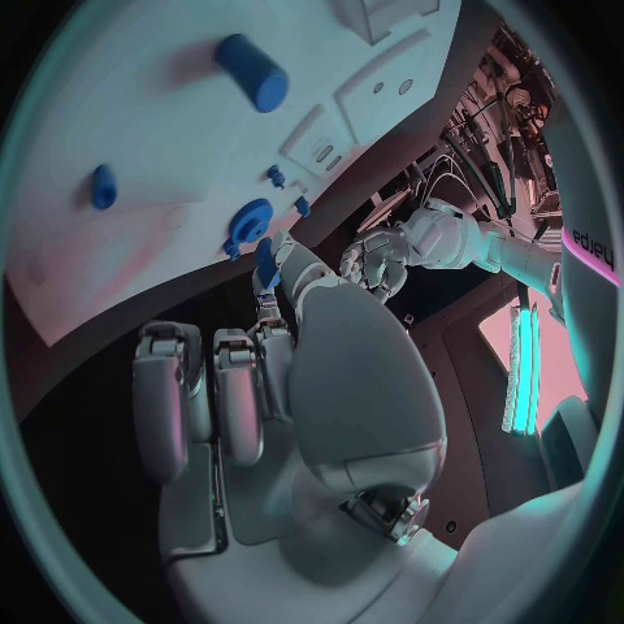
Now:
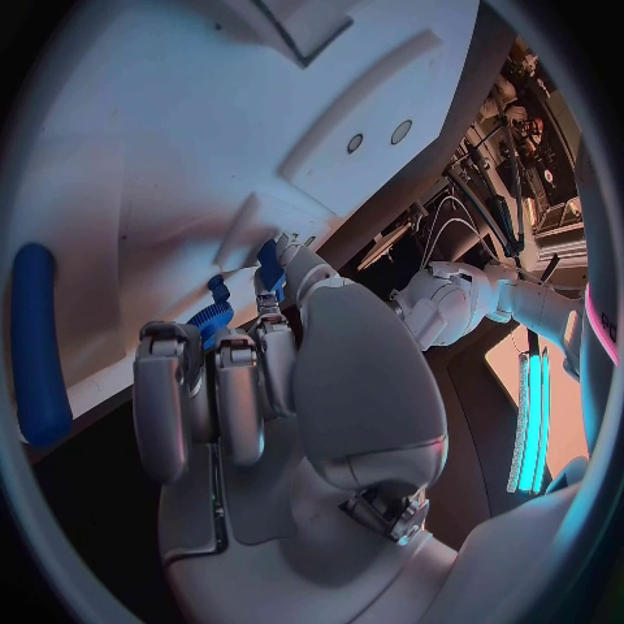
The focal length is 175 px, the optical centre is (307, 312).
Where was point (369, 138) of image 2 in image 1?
[386, 86]
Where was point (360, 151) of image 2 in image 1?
[381, 93]
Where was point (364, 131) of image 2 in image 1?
[383, 81]
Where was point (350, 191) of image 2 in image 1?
[368, 125]
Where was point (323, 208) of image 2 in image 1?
[349, 134]
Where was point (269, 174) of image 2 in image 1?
[330, 94]
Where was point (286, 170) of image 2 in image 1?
[339, 95]
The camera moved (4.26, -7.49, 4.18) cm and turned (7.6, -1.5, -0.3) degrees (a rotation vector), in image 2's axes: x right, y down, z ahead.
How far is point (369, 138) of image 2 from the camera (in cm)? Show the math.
Same point in image 1: (386, 86)
Lens distortion: too large to triangulate
Depth ≈ 8.8 cm
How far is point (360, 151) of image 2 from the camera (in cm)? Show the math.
Same point in image 1: (381, 93)
Lens distortion: too large to triangulate
Depth ≈ 9.8 cm
